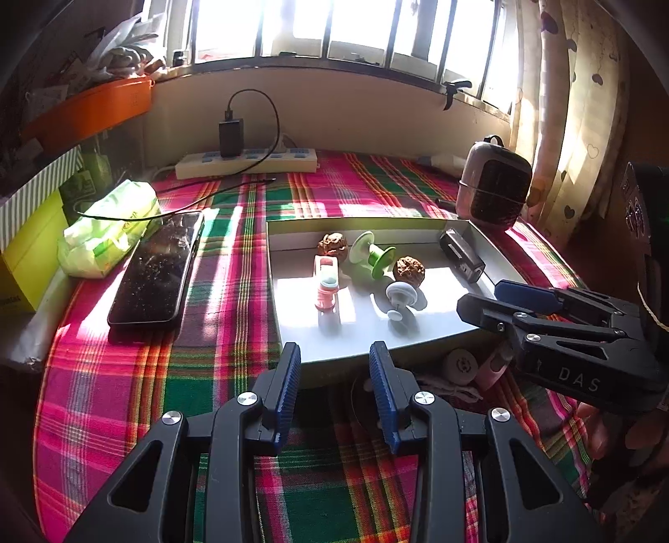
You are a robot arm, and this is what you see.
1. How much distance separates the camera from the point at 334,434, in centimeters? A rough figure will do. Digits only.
14
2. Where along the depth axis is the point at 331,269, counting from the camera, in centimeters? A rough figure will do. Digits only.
21
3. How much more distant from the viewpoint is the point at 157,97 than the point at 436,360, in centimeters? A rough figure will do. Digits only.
17
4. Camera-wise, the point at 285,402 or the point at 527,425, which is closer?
point at 285,402
